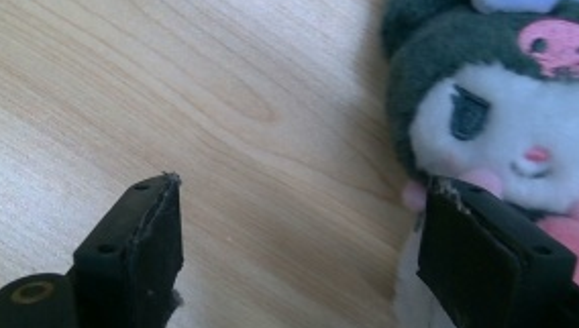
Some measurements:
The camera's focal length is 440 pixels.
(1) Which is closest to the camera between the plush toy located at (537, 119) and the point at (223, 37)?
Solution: The plush toy located at (537, 119) is the nearer one.
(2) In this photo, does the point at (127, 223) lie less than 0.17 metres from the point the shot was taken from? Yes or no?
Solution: yes
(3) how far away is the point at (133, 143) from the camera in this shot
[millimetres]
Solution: Approximately 141 millimetres.
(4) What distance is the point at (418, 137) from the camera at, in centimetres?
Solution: 11.3 centimetres, roughly.
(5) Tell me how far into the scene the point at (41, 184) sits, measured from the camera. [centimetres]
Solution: It's about 13.7 centimetres away.
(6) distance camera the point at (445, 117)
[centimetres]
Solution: I'd say 11.0 centimetres.
